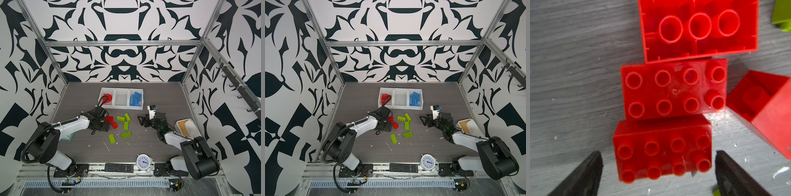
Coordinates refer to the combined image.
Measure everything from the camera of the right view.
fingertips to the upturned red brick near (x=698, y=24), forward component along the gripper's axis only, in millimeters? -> 22 mm
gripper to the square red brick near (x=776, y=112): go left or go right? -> right
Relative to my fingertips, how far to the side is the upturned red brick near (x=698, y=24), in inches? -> 1.0 in right
